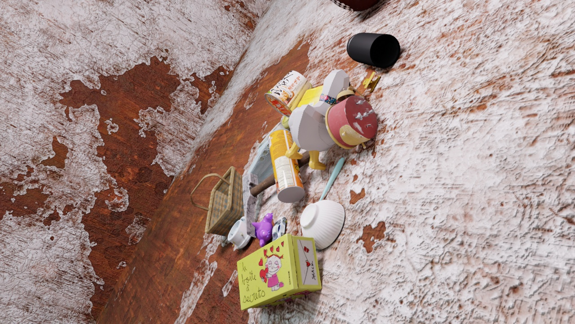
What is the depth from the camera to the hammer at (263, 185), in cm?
124.6
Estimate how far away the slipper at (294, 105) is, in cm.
149.1
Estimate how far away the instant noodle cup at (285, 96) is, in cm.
139.3
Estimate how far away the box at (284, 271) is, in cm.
93.7
